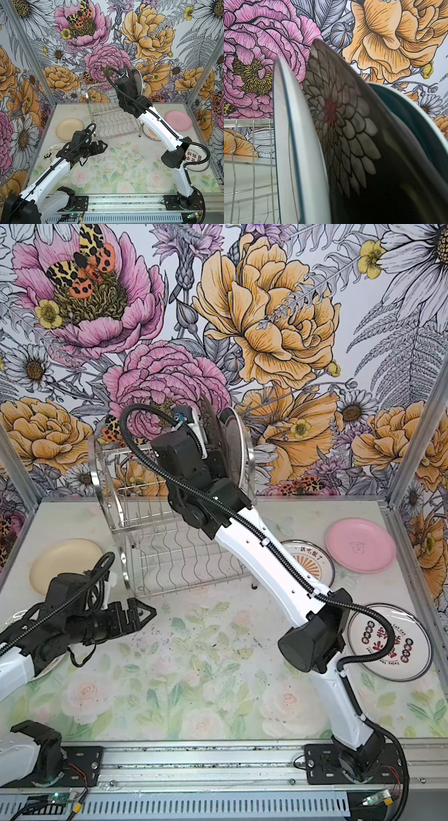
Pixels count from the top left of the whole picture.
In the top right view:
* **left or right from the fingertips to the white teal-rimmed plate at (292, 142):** left
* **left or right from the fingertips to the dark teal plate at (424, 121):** right
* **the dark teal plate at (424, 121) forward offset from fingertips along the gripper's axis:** 0.7 inches
